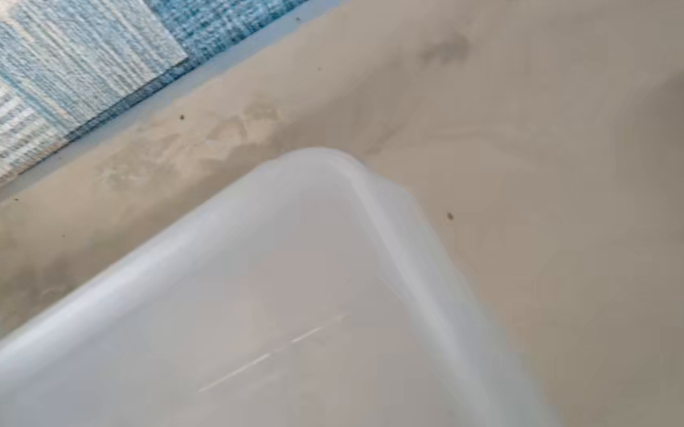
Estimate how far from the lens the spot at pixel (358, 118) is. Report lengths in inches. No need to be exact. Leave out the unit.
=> 13
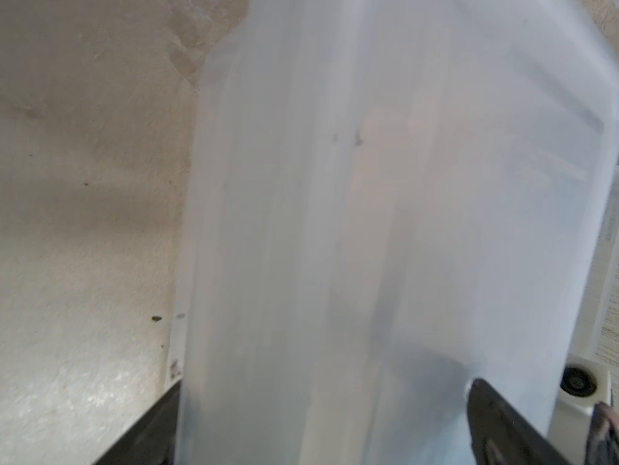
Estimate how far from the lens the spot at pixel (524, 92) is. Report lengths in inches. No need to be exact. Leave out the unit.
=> 3
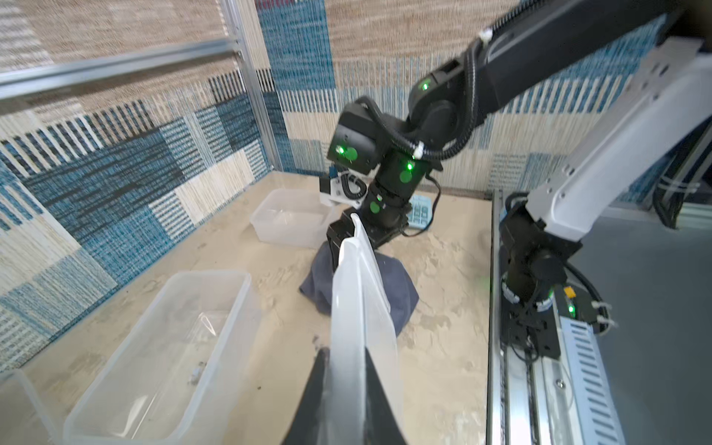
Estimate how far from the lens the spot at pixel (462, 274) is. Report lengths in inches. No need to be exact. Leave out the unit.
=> 19
